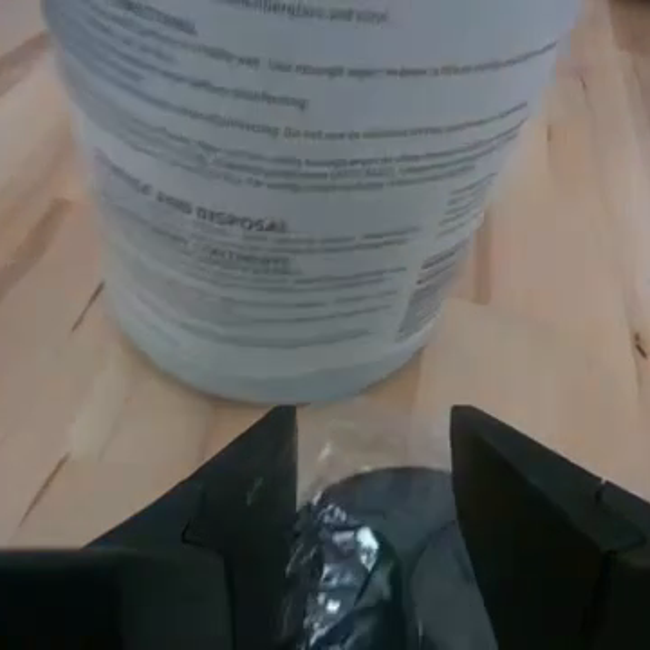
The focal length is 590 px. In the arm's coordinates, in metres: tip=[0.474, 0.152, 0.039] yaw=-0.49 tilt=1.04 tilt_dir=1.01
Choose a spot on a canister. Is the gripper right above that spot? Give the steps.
Canister: pixel (307, 199)
Spot straight below the gripper: (351, 520)
Error right in the picture: about -0.017 m
Error up in the picture: about 0.028 m
Picture right, in the arm's axes = (cos(yaw), sin(yaw)) = (cos(-0.49), sin(-0.49)) = (0.882, -0.471)
Picture up, in the arm's axes = (-sin(yaw), cos(yaw)) = (0.471, 0.882)
Move = error right * picture right + error up * picture up = -0.017 * (0.882, -0.471) + 0.028 * (0.471, 0.882) = (-0.002, 0.033) m
Goal = tip + move = (0.474, 0.152) + (-0.002, 0.033) = (0.472, 0.185) m
Length of the move = sqrt((-0.002)^2 + 0.033^2) = 0.033 m
Lined up (within 0.02 m)? 0.033 >= 0.02, so no
